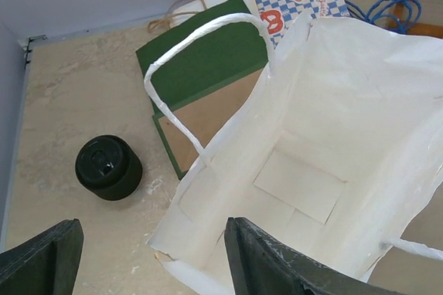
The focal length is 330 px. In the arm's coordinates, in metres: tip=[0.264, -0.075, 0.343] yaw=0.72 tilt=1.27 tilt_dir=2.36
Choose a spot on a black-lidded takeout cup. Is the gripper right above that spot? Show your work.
Black-lidded takeout cup: pixel (107, 167)
Going straight down, the gripper lands at: (215, 288)
Gap right in the image ≈ -0.139 m
Gap up in the image ≈ 0.157 m
Image right, in the arm's axes = (cos(yaw), sin(yaw)) = (cos(0.72), sin(0.72)) = (0.752, 0.659)
Image up, in the arm's axes = (-sin(yaw), cos(yaw)) = (-0.659, 0.752)
Move = gap right × image right + gap up × image up = -0.139 × (0.752, 0.659) + 0.157 × (-0.659, 0.752) = (-0.208, 0.026) m
New position = tip + move = (0.264, -0.075) + (-0.208, 0.026) = (0.056, -0.049) m
Length of the move = √((-0.208)² + 0.026²) = 0.210 m
Lined up (within 0.02 m)? 0.210 ≥ 0.02, so no
